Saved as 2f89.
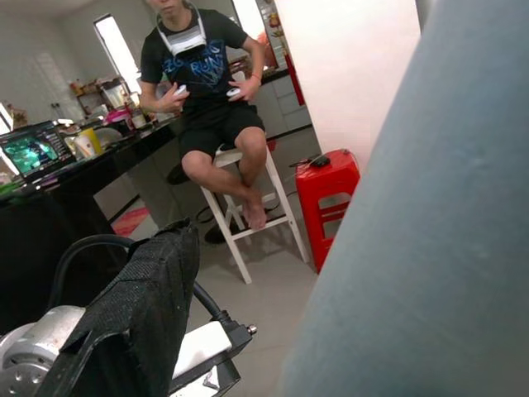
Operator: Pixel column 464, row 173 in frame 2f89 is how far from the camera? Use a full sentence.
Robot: The camera is separated from pixel column 464, row 173 in frame 2f89 by 8.4 centimetres.
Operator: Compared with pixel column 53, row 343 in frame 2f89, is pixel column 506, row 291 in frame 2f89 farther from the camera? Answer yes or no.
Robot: no
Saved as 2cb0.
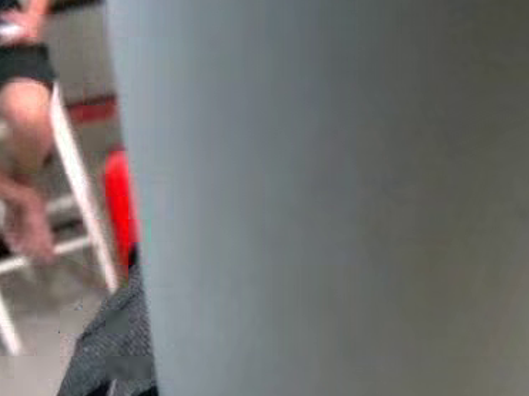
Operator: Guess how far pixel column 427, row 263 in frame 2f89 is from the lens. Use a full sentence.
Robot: The depth of pixel column 427, row 263 in frame 2f89 is 8.7 centimetres.
